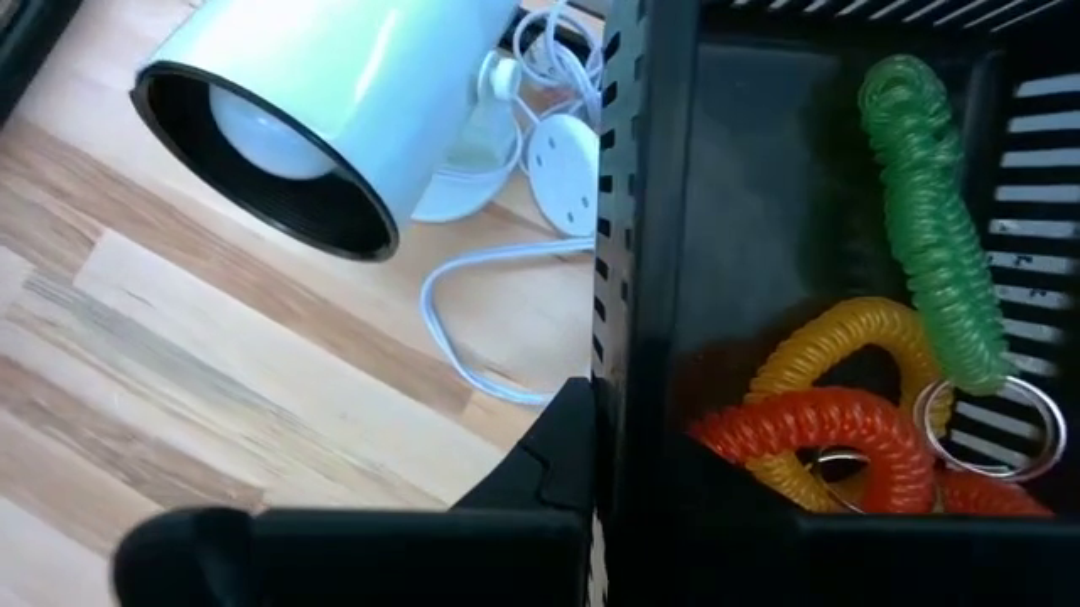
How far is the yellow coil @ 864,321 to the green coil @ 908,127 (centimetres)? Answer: 5.0cm.
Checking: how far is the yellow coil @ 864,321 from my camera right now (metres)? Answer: 0.135m.
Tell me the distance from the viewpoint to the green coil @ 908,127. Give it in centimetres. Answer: 13.7cm.
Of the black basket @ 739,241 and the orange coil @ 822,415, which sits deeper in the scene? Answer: The black basket.
